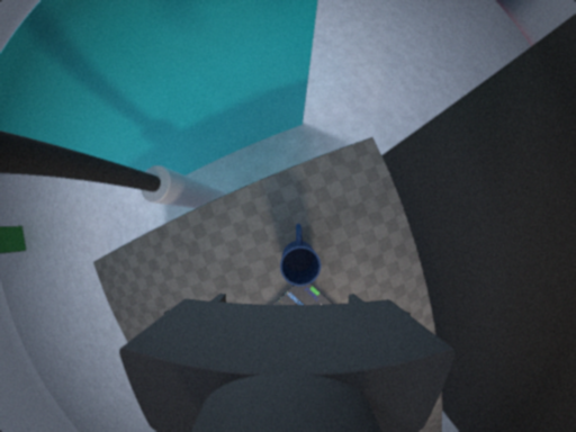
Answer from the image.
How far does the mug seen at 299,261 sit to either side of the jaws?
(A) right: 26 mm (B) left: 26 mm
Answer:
A
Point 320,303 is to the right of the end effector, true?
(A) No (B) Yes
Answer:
B
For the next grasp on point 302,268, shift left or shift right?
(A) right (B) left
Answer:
A
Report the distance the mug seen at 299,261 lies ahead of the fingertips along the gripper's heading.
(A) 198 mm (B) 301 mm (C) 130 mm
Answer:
B
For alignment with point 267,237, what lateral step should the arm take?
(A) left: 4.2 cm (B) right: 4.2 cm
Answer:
A
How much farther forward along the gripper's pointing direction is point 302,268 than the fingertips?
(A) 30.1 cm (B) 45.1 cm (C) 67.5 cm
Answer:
A
